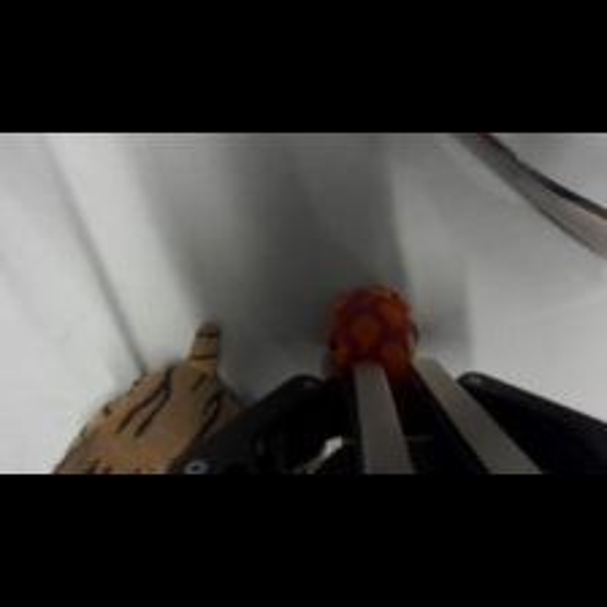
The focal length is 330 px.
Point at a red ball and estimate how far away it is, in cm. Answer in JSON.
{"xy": [369, 326], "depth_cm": 12.4}
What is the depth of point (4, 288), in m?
0.154
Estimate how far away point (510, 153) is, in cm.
14.6
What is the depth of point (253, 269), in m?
0.156
